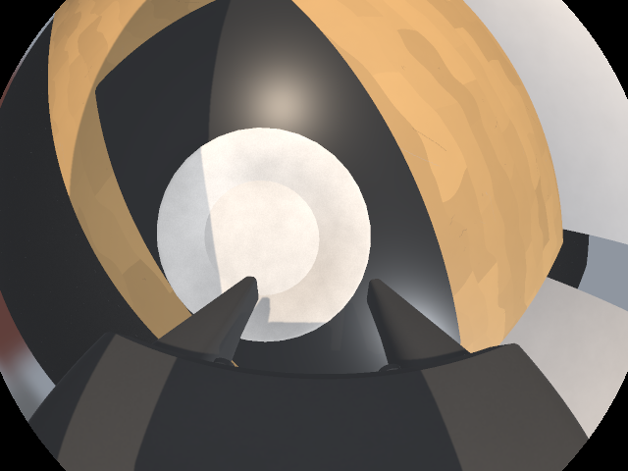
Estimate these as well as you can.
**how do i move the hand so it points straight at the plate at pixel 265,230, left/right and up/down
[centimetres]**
left by 3.4, up by 1.5

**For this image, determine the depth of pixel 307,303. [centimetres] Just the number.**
15.0

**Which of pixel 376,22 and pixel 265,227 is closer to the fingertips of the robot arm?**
pixel 265,227

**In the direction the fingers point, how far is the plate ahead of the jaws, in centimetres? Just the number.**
5.2

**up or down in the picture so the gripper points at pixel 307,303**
down

